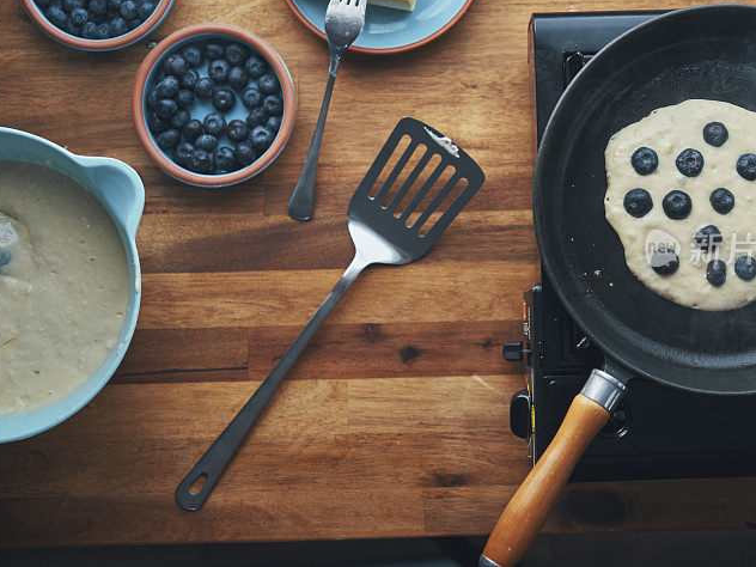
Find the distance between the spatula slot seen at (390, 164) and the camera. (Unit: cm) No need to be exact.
Depth: 70 centimeters.
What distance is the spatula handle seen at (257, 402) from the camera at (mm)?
Approximately 681 millimeters.
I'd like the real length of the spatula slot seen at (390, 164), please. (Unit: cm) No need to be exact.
I'd guess 5 centimeters.
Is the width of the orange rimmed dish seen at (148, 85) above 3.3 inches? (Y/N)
Y
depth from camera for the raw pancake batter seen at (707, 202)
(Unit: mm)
The depth is 638 millimeters.
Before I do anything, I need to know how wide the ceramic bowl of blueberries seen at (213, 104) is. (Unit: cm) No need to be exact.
Approximately 12 centimeters.
